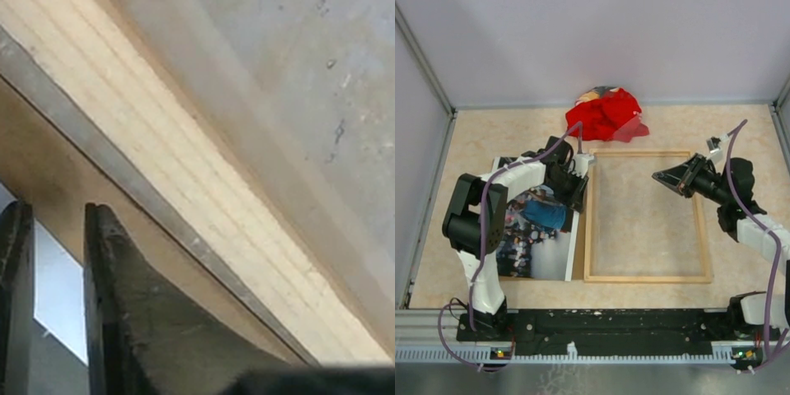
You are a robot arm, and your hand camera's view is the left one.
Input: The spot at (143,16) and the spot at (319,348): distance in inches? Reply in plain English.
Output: The actual distance between the spot at (143,16) and the spot at (319,348) is close to 3.6 inches.
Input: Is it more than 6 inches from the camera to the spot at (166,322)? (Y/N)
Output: N
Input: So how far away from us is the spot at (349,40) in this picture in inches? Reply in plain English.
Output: The image puts the spot at (349,40) at a depth of 7.0 inches.
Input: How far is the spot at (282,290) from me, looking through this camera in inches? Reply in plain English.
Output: Looking through the camera, the spot at (282,290) is about 6.8 inches away.
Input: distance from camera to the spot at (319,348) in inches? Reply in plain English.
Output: The distance between the camera and the spot at (319,348) comes out to 7.4 inches.
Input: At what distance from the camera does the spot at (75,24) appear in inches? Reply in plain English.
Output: The camera sees the spot at (75,24) at a depth of 4.6 inches.
